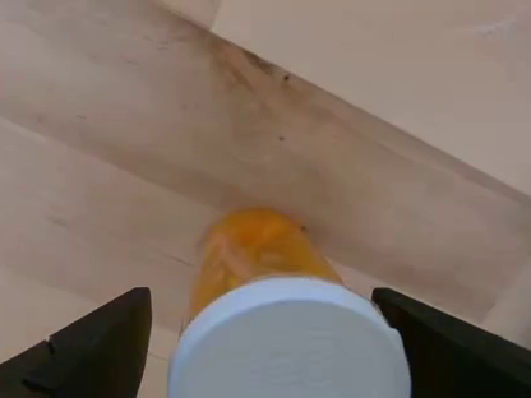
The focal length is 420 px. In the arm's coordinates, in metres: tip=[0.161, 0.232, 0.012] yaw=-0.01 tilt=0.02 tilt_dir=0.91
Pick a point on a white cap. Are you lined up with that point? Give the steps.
White cap: at (290, 382)
Going straight down, the gripper lands at: (266, 302)
Gap right in the image: about 0.000 m
Gap up in the image: about 0.005 m (as if seen from straight overhead; perspective puts the point's pixel below the landing spot)
Image right, in the arm's axes = (cos(yaw), sin(yaw)) = (cos(-0.01), sin(-0.01)) = (1.000, -0.010)
Image up, in the arm's axes = (-sin(yaw), cos(yaw)) = (0.010, 1.000)
Move = gap right * image right + gap up * image up = 0.000 * (1.000, -0.010) + 0.005 * (0.010, 1.000) = (0.000, 0.005) m
Target = tip + move = (0.161, 0.232) + (0.000, 0.005) = (0.161, 0.237) m
Distance to move = sqrt(0.000^2 + 0.005^2) = 0.005 m
Lined up (within 0.02 m)? 0.005 < 0.02, so yes
